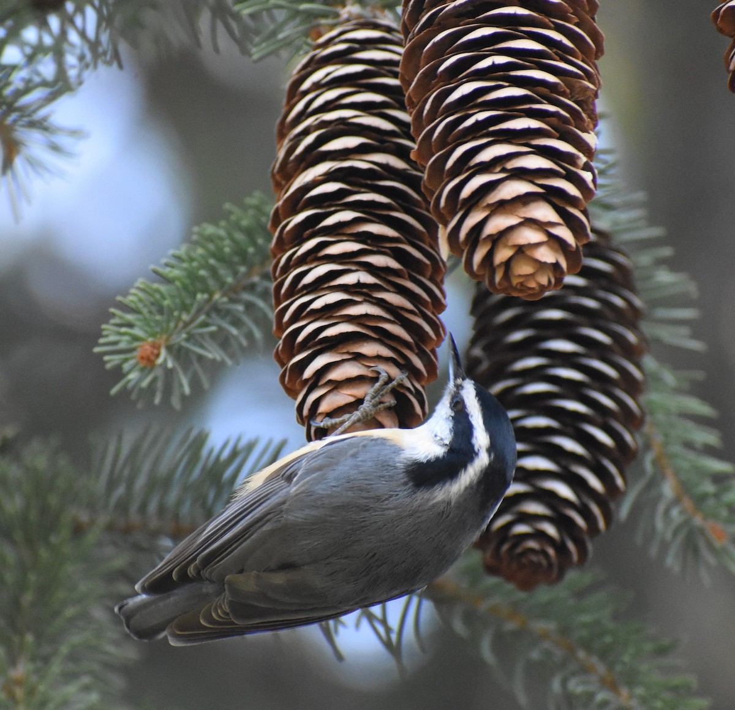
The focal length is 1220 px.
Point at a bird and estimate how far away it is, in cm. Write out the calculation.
Position in the image: (335, 525)
Edges: (130, 631), (512, 434)
Span in pixels = sqrt((512 - 130)^2 + (631 - 434)^2) = 430 px
Real span: about 10.7 cm
Distance = focal length * real span / span in pixels = 1220 * 10.7 / 430 = 30.4 cm
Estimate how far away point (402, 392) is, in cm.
29.1
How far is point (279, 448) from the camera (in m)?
0.340
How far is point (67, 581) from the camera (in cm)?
32.6
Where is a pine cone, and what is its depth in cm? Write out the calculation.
Position in the image: (353, 234)
Edges: (346, 22), (361, 426)
Span in pixels = sqrt((361 - 346)^2 + (426 - 22)^2) = 404 px
Real span: about 9.6 cm
Distance = focal length * real span / span in pixels = 1220 * 9.6 / 404 = 29.0 cm
